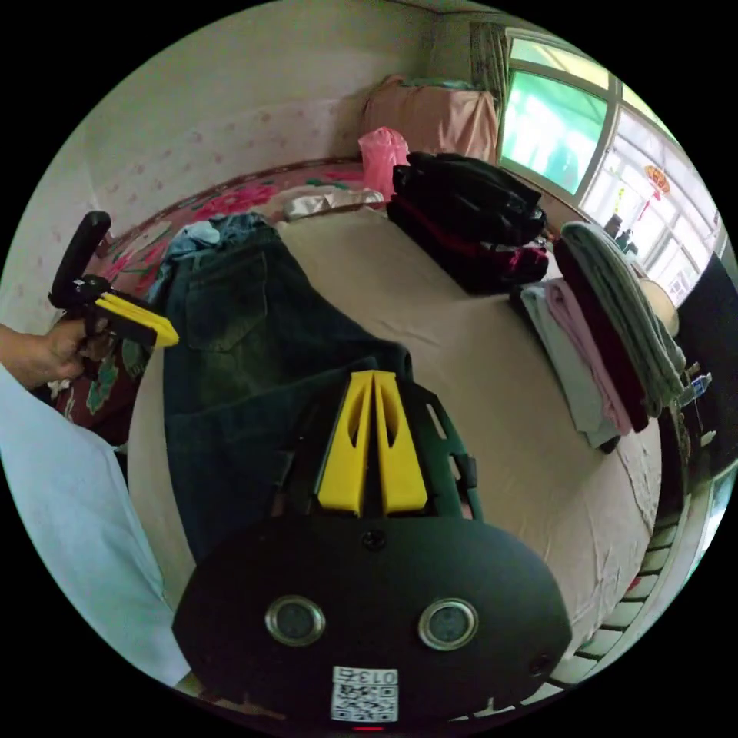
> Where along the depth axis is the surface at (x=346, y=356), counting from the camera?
29.4 cm.
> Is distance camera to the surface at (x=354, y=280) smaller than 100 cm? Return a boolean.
True
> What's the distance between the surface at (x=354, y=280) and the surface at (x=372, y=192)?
65.2 cm.
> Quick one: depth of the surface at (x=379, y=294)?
39.7 cm.
